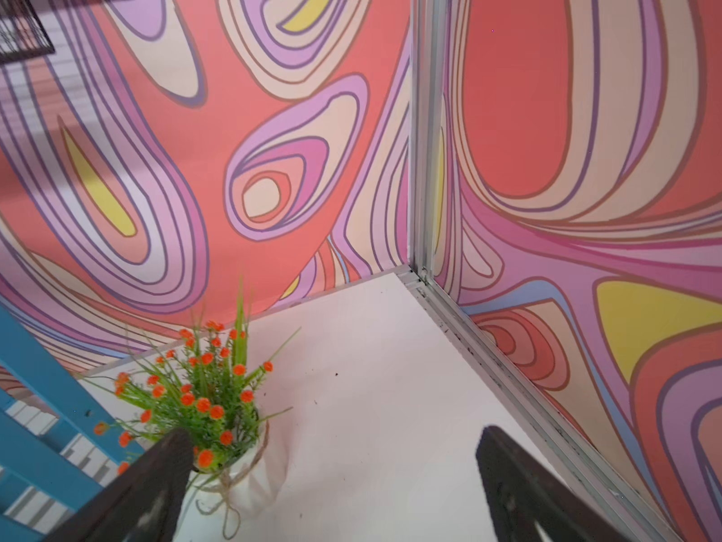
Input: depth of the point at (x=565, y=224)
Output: About 31.9 cm.
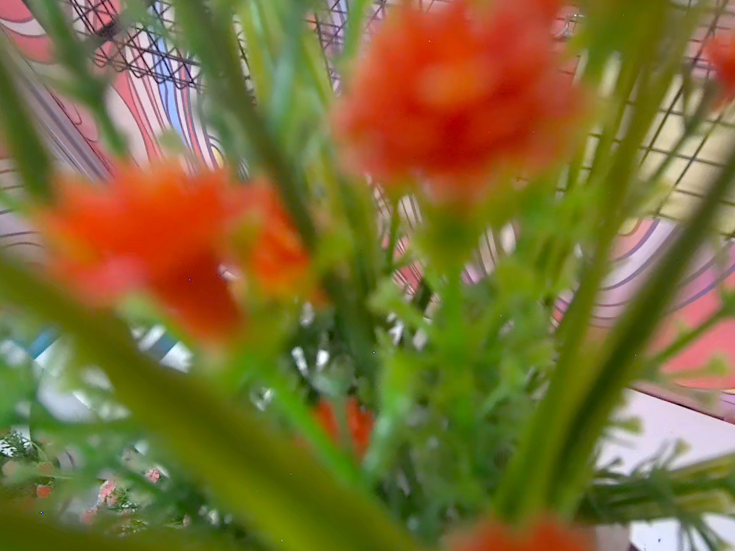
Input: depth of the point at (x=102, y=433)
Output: About 6.4 cm.
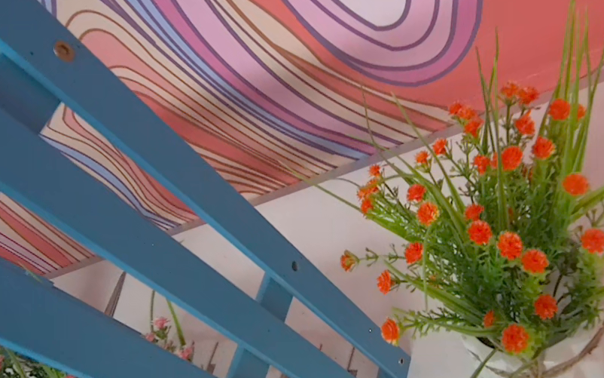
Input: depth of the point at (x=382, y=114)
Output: About 54.1 cm.
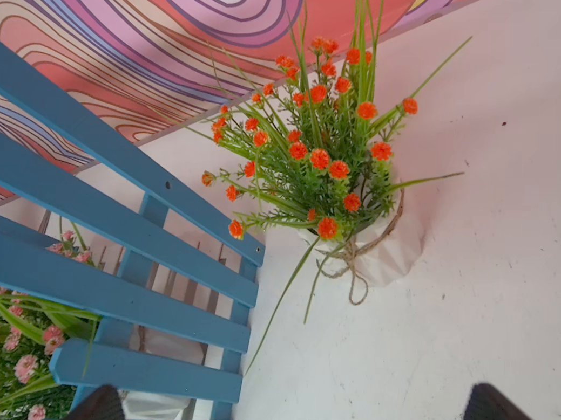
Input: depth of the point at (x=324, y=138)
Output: About 20.7 cm.
